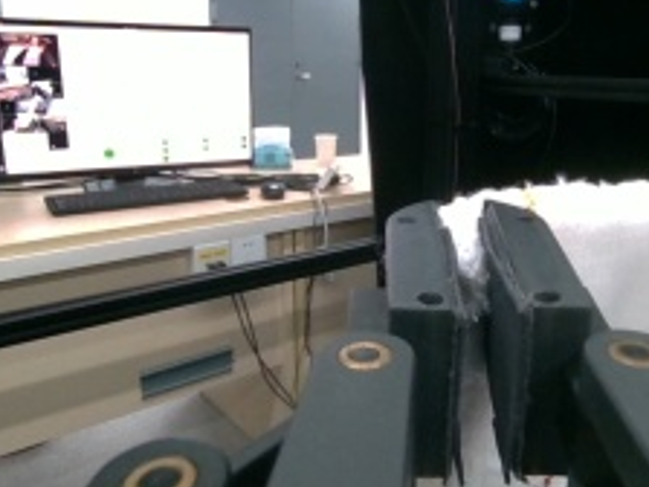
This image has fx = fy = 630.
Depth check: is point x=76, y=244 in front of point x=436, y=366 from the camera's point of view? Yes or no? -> no
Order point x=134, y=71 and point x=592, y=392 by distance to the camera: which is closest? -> point x=592, y=392
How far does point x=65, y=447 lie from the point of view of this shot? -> approximately 1.86 m
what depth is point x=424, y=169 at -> approximately 1.32 m
